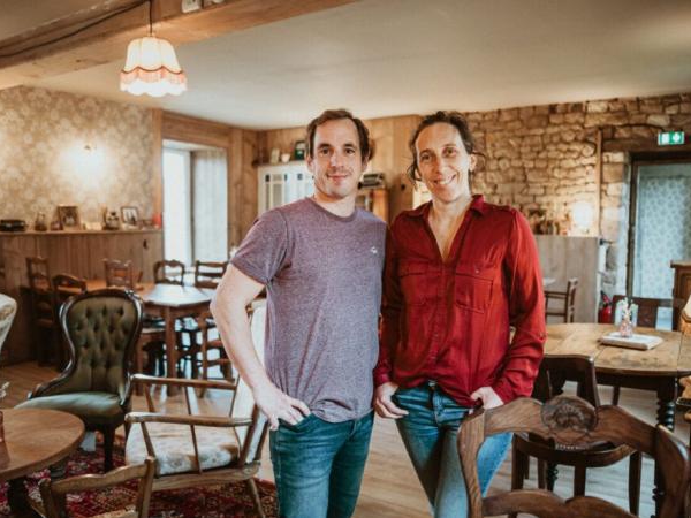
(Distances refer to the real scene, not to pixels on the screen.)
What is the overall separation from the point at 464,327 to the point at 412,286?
0.19 m

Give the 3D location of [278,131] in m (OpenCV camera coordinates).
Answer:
(-1.14, -2.16, 9.41)

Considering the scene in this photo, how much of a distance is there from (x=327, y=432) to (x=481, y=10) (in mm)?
3555

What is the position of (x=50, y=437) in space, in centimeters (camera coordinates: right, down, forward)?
(-125, 76, 238)

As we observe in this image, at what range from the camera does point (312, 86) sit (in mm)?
6412

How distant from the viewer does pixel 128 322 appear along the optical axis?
3.52m

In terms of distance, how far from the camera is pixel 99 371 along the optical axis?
3.49m

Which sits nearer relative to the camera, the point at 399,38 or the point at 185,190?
the point at 399,38

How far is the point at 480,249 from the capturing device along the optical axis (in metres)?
1.51

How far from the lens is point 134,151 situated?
7.59 meters

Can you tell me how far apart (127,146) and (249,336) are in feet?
22.2

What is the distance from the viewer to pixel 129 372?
11.4 ft

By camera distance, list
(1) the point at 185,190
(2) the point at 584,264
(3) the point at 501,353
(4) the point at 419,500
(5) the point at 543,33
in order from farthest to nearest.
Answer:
(1) the point at 185,190 → (2) the point at 584,264 → (5) the point at 543,33 → (4) the point at 419,500 → (3) the point at 501,353

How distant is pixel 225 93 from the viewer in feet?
22.4

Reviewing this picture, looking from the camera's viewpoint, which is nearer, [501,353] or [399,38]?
[501,353]

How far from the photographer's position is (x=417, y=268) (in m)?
1.57

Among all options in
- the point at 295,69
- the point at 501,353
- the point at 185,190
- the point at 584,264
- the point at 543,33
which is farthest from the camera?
the point at 185,190

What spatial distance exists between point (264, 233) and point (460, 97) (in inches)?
238

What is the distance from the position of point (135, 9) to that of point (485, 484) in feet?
11.9

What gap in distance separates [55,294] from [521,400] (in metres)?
5.31

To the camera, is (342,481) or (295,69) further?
(295,69)

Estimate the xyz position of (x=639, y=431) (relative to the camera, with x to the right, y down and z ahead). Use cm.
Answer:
(62, 36, 115)

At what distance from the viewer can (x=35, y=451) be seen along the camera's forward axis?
2.25 metres
